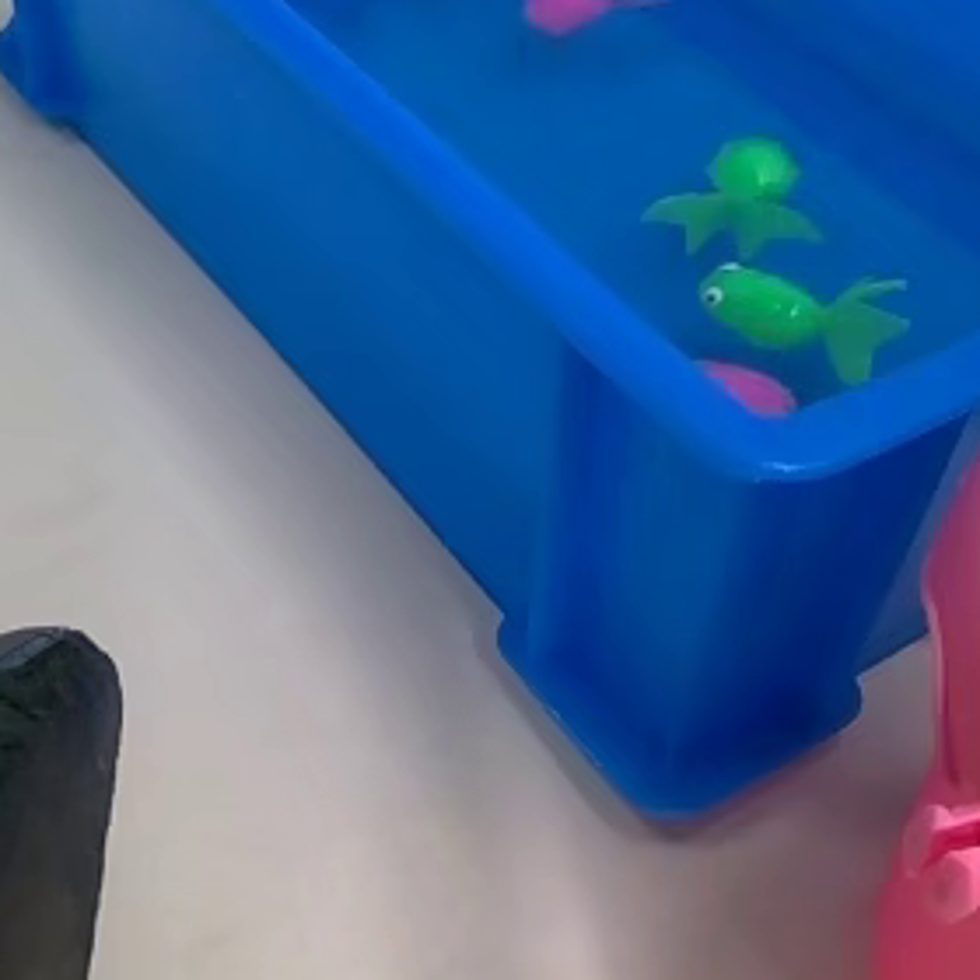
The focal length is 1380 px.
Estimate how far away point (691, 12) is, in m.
0.379
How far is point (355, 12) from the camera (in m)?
0.374
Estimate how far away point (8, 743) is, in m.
0.076
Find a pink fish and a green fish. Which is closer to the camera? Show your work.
Pink fish: pixel (575, 1), depth ≈ 37.7 cm
Green fish: pixel (768, 309), depth ≈ 28.2 cm
Depths: 28.2 < 37.7
Closer: green fish
